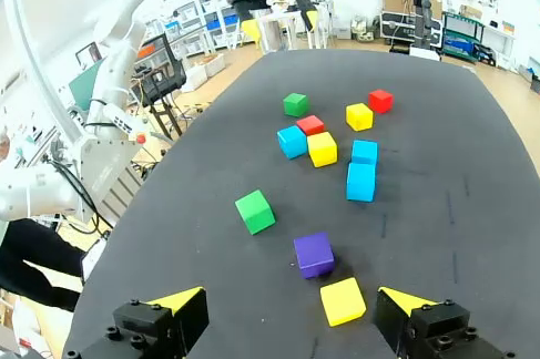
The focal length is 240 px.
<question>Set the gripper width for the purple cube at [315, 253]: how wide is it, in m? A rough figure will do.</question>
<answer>About 0.03 m.</answer>
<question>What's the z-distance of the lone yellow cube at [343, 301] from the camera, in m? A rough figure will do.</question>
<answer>About 0.17 m.</answer>
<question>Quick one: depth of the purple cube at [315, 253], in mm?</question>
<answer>About 199 mm.</answer>
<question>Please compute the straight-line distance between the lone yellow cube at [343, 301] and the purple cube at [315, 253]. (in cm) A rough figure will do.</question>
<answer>About 5 cm.</answer>
